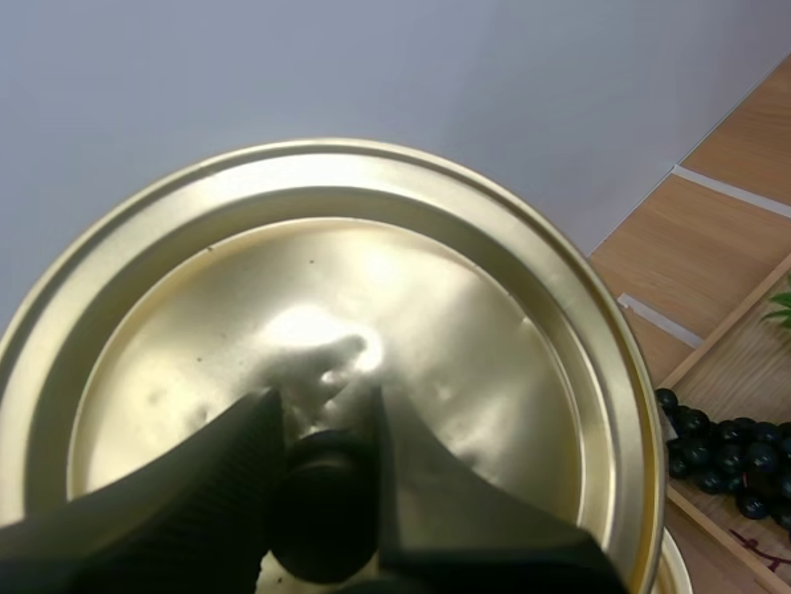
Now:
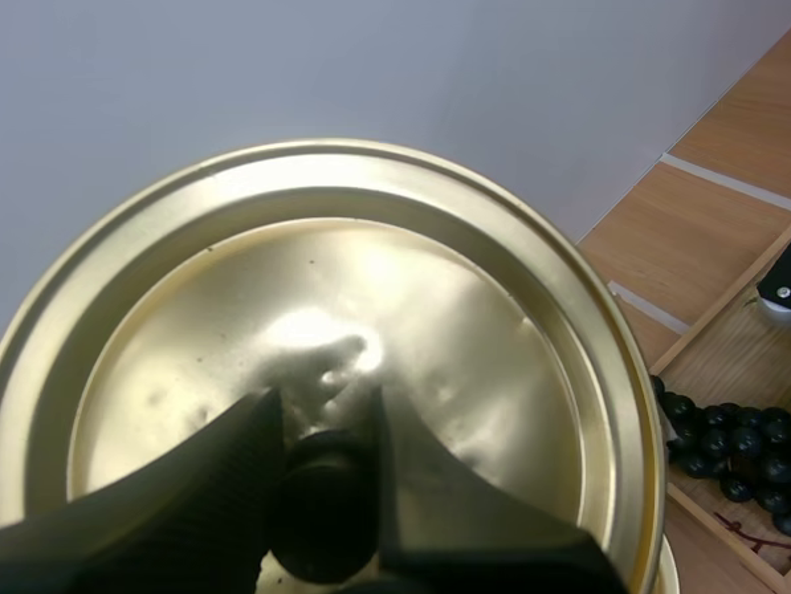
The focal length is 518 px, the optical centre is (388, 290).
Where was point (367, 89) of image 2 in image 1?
[382, 104]
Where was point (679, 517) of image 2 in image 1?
[693, 534]
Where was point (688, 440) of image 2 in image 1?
[702, 455]
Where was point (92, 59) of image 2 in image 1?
[116, 77]
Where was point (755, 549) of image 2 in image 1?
[772, 568]
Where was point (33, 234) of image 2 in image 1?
[56, 247]
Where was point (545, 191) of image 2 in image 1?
[557, 204]
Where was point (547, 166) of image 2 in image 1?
[559, 179]
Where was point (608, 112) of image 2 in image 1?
[620, 125]
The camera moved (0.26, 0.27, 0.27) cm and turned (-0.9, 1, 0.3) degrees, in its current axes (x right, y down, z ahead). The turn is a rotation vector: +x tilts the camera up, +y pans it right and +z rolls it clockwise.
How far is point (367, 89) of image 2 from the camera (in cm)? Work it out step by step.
Same point in image 1: (382, 104)
Lens distortion: small
Without the rotation = (382, 104) rotated by (0.9, -1, -0.3) degrees = (372, 95)
Shift in y = 95 - 89 = 6 px, too small to triangulate
Depth by eye ≈ 31.3 cm
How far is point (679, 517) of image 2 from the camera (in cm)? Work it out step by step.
Same point in image 1: (693, 534)
Lens distortion: small
Without the rotation = (693, 534) rotated by (0.9, -1, -0.3) degrees = (680, 520)
Shift in y = 520 - 517 = 3 px, too small to triangulate
Depth by eye ≈ 40.1 cm
